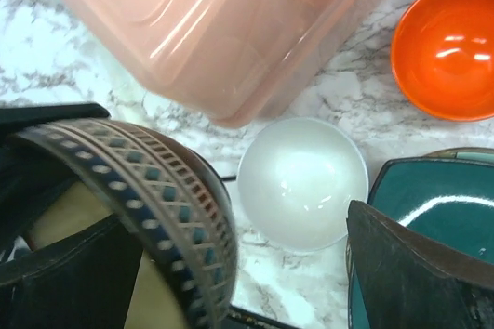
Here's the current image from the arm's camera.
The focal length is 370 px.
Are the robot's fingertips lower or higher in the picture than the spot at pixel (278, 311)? higher
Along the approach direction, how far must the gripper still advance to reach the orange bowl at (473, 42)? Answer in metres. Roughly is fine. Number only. 0.19
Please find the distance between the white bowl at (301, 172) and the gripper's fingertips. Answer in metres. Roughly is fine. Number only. 0.24
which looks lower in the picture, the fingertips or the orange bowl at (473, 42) the fingertips
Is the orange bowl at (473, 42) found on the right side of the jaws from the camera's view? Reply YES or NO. YES
